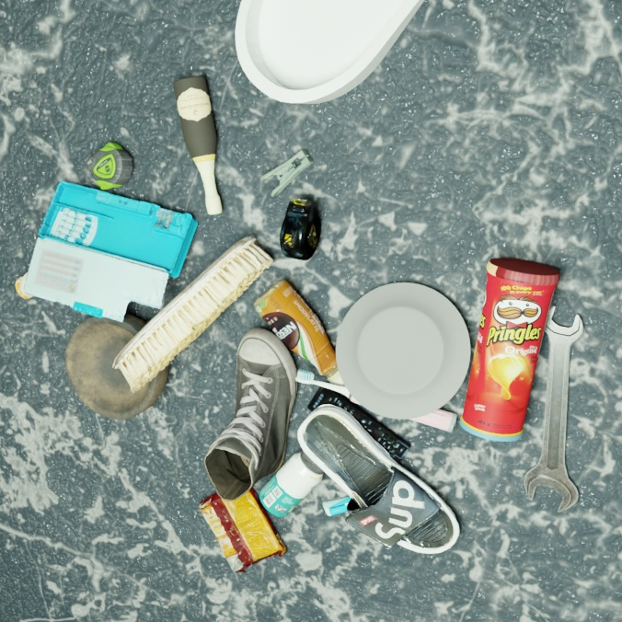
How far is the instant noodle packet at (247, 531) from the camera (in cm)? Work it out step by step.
Edge pixels: (212, 493), (250, 565)
True span across the view ≈ 12.3 cm
Span in the image = sqrt((250 - 212)^2 + (565 - 493)^2) = 81 px
Focal length ≈ 840 px
Depth = focal length * true span / span in the image = 840 * 12.3 / 81 = 127.6 cm
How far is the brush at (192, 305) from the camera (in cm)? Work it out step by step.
Edge pixels: (123, 377), (259, 247)
True span across the view ≈ 25.9 cm
Span in the image = sqrt((259 - 123)^2 + (377 - 247)^2) = 188 px
Depth = focal length * true span / span in the image = 840 * 25.9 / 188 = 115.7 cm
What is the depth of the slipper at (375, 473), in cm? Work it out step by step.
Edge pixels: (303, 421), (446, 551)
True span across the view ≈ 26.4 cm
Span in the image = sqrt((446 - 303)^2 + (551 - 421)^2) = 193 px
Depth = focal length * true span / span in the image = 840 * 26.4 / 193 = 114.9 cm
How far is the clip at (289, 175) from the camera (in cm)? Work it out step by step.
Edge pixels: (262, 183), (308, 152)
True span across the view ≈ 7.4 cm
Span in the image = sqrt((308 - 262)^2 + (183 - 152)^2) = 55 px
Depth = focal length * true span / span in the image = 840 * 7.4 / 55 = 113.0 cm
